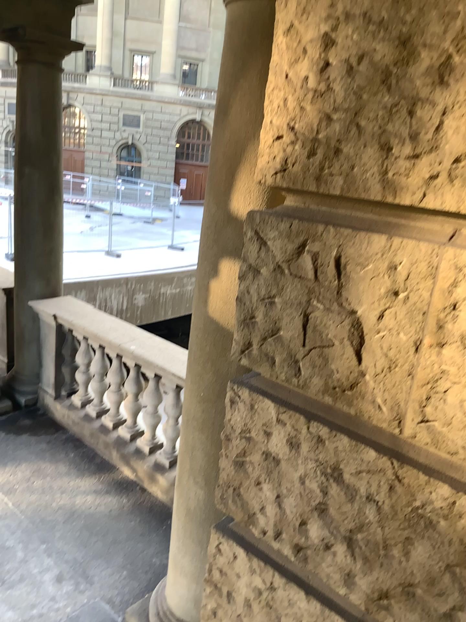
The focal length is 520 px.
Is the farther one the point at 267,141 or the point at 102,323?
the point at 102,323

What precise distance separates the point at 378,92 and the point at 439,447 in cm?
79

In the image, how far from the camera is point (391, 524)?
124cm

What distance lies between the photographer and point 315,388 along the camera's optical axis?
53.1 inches

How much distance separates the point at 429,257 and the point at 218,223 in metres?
1.03

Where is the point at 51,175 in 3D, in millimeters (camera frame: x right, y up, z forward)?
(-1532, 1092, 4367)

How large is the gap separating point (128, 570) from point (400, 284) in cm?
261

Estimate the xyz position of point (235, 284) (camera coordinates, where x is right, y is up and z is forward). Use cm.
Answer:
(1, 7, 185)

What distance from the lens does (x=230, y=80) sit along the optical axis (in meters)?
1.87

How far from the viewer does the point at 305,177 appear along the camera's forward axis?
4.18 ft

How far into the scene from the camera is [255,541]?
63.7 inches

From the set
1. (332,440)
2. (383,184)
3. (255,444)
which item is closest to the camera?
(383,184)

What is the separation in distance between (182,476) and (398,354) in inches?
57.9

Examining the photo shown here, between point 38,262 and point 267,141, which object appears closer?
point 267,141

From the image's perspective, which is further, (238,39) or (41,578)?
(41,578)

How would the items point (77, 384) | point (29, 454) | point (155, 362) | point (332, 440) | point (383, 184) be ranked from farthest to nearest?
point (77, 384) > point (29, 454) > point (155, 362) > point (332, 440) > point (383, 184)

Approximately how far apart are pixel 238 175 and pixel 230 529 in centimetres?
123

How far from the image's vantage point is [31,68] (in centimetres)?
412

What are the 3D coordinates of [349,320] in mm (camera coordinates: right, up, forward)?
(282, -40, 1240)

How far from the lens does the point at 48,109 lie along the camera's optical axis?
4.23 m

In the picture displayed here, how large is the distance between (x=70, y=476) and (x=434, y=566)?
123 inches

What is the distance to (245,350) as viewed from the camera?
1479 mm

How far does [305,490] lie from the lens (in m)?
1.40
